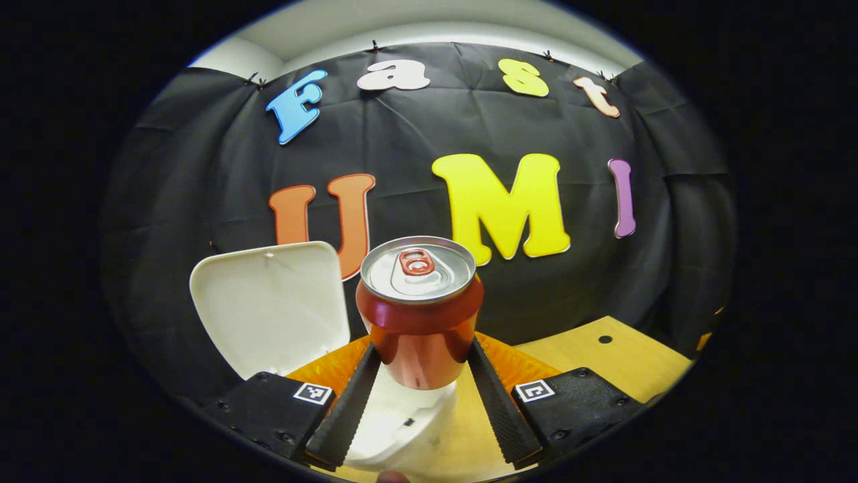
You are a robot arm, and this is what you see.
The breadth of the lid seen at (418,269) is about 5.0 cm.
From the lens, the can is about 7.8 cm away.
